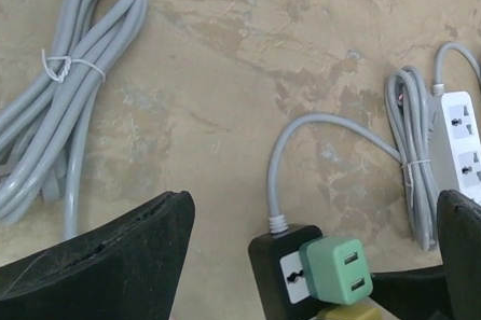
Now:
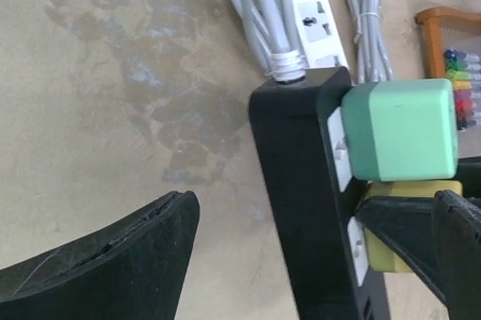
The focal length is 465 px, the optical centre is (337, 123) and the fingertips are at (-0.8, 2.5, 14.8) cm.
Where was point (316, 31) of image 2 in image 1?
[461, 131]
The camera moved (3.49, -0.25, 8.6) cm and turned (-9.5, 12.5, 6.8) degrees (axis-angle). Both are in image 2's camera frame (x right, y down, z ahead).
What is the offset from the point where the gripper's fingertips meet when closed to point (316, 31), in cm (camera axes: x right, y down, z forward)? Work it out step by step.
Same point in image 1: (461, 131)
Lens distortion: small
With the camera's turn undone = (461, 131) rotated by (9.5, -12.5, -6.8) degrees = (353, 46)
Shift in x = 353 - 316 = 37 px
Pixels from centre = 353 - 337 = 16 px
Depth = (focal length · move right - pixels from centre · move ahead) / shift = (465 · 3.49 - 16 · 8.6) / 37 = (1622.85 - 137.6) / 37 = 1485.25 / 37 = 40.1 cm
Right of the camera = (x - centre x) · depth / focal length = (316 - 337) · 40.1 / 465 = -1.8 cm
Down from the camera = (y - centre y) · depth / focal length = (31 - 123) · 40.1 / 465 = -7.9 cm
From the fingertips = (right, down, depth) - fingertips = (-1.8, -7.9, 40.1) - (-0.8, 2.5, 14.8) = (-1.0, -10.4, 25.3) cm
Between the fingers? no
